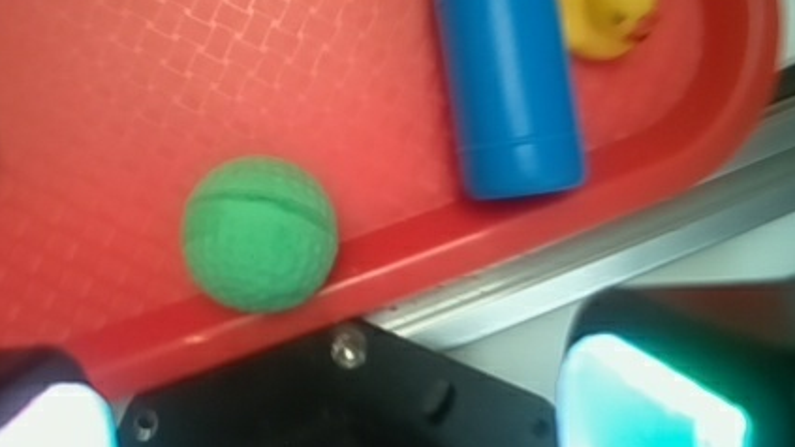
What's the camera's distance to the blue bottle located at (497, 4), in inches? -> 6.4 in.
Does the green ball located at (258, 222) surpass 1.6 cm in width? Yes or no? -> Yes.
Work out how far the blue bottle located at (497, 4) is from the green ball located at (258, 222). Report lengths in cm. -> 8.4 cm.
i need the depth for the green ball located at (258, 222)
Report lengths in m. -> 0.150 m.
